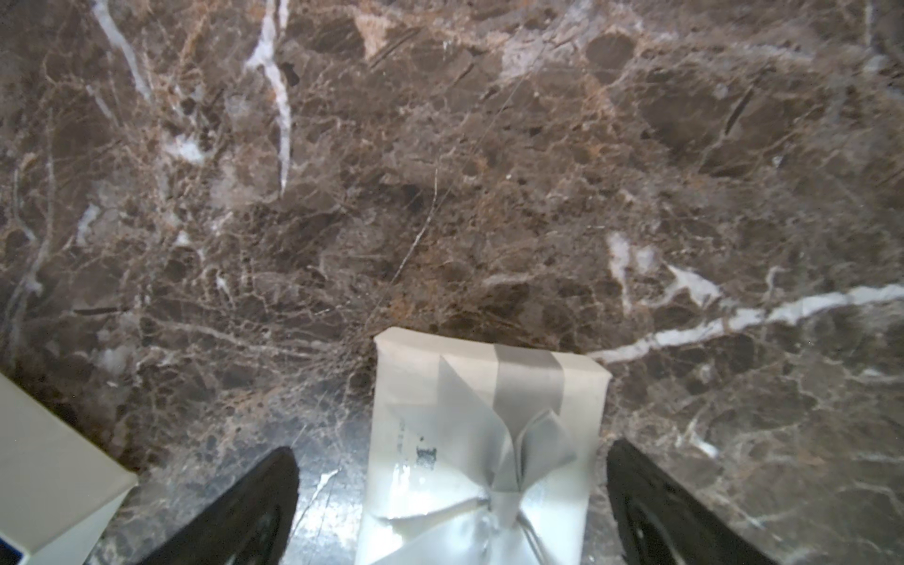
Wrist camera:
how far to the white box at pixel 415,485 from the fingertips 0.014 meters
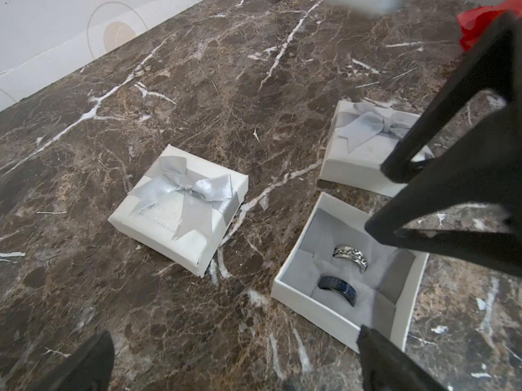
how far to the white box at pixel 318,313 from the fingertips 0.072 meters
